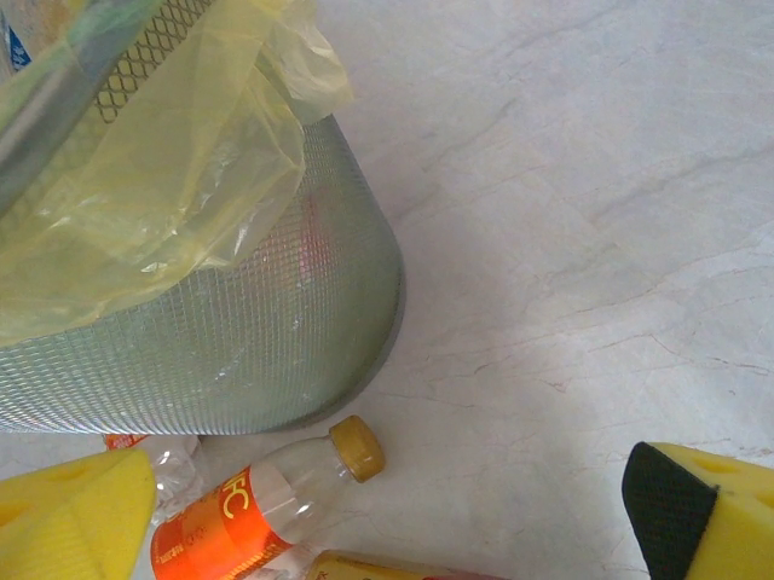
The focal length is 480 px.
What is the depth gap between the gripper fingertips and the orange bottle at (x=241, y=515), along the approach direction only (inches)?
4.9 inches.
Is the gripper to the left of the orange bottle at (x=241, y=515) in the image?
No.
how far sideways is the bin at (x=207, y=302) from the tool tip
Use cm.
6.3 centimeters left.
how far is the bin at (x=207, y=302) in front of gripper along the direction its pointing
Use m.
0.080 meters.
